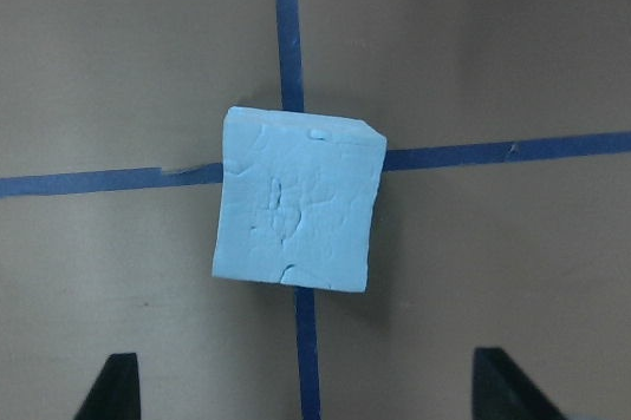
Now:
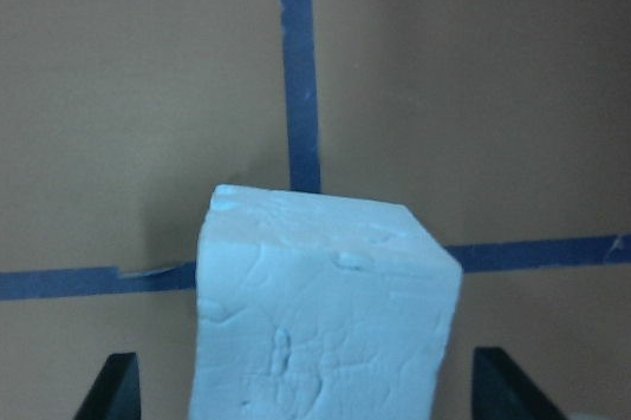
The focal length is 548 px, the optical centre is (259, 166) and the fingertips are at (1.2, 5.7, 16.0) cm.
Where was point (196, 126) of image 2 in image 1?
[216, 65]
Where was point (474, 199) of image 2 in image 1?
[412, 116]
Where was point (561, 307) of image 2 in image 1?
[476, 193]
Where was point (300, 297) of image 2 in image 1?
[287, 158]
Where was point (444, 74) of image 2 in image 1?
[389, 26]
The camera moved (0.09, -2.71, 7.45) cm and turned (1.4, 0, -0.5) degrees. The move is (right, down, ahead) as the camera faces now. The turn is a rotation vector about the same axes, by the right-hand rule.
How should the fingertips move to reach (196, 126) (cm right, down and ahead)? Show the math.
In image 1: (216, 65)
Lens distortion: small
With the camera's turn undone = (216, 65) rotated by (-1.4, 0, 0.5) degrees = (217, 78)
Parallax in y = 78 − 126 = -48 px
Pixels from centre = 78 − 166 = -88 px
Depth = (focal length × move down − pixels from centre × move ahead) / parallax = (548 × (-2.71) − (-88) × 7.45) / (-48) = (-1485.08 − (-655.6)) / (-48) = -829.48 / (-48) = 17.3 cm
Right of the camera = (x − centre x) × depth / focal length = (196 − 259) × 17.3 / 548 = -2.0 cm
Down from the camera = (y − centre y) × depth / focal length = (126 − 166) × 17.3 / 548 = -1.3 cm
From the fingertips = (right, down, depth) − fingertips = (-2.0, -1.3, 17.3) − (1.2, 5.7, 16.0) = (-3.2, -7.0, 1.3) cm
Between the fingers? no
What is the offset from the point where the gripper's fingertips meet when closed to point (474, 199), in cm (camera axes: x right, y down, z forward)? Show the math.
In image 1: (412, 116)
Lens distortion: small
With the camera's turn undone = (412, 116) rotated by (-1.4, 0, 0.5) degrees = (412, 131)
Parallax in y = 131 − 199 = -68 px
Pixels from centre = 131 − 166 = -35 px
Depth = (focal length × move down − pixels from centre × move ahead) / parallax = (548 × (-2.71) − (-35) × 7.45) / (-68) = (-1485.08 − (-260.75)) / (-68) = -1224.33 / (-68) = 18.0 cm
Right of the camera = (x − centre x) × depth / focal length = (474 − 259) × 18.0 / 548 = 7.1 cm
Down from the camera = (y − centre y) × depth / focal length = (199 − 166) × 18.0 / 548 = 1.1 cm
From the fingertips = (right, down, depth) − fingertips = (7.1, 1.1, 18.0) − (1.2, 5.7, 16.0) = (5.9, -4.6, 2.0) cm
Between the fingers? no
